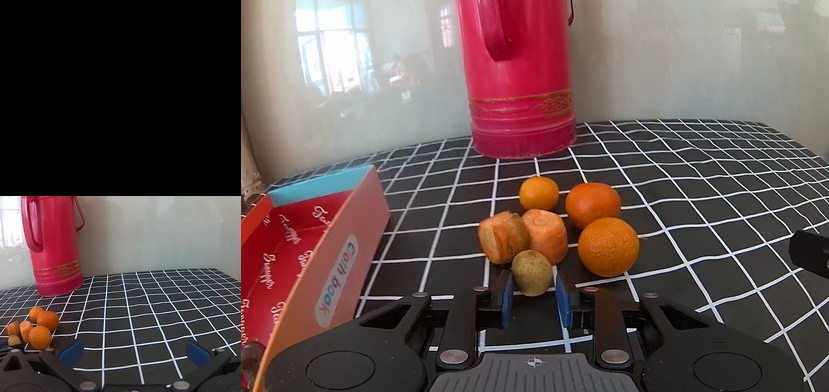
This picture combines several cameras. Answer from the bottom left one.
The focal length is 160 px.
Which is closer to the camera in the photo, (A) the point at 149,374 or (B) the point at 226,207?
(A) the point at 149,374

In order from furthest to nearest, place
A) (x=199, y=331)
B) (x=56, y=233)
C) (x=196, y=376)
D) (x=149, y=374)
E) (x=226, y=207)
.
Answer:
(x=226, y=207)
(x=56, y=233)
(x=199, y=331)
(x=149, y=374)
(x=196, y=376)

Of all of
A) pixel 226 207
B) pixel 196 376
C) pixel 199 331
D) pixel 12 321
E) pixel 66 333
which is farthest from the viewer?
pixel 226 207

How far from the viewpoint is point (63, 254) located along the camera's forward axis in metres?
0.373

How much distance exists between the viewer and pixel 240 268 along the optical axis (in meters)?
0.545

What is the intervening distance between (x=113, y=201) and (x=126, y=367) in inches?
18.18

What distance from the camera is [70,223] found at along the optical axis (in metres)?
0.363

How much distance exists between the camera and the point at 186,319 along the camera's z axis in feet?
0.846

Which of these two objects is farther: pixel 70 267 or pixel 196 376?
pixel 70 267

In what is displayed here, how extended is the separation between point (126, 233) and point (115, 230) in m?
0.036

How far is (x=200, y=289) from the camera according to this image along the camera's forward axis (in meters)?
0.363

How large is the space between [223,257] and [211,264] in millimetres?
64

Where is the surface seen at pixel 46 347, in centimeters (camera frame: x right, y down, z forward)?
(-11.5, 7.9, 21.3)

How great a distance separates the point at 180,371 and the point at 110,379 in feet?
0.275

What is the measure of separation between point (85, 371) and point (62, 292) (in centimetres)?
26.3

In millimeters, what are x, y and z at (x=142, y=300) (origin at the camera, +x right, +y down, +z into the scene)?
(47, 14, 335)

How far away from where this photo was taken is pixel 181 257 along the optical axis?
519 millimetres

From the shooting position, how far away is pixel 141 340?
22.2 cm

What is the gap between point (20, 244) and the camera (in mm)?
464

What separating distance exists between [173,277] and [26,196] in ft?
1.470

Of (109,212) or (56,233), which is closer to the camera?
(56,233)

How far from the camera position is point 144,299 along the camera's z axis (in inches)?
13.30

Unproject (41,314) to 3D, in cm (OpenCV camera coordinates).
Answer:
(-13.8, 3.3, 24.8)
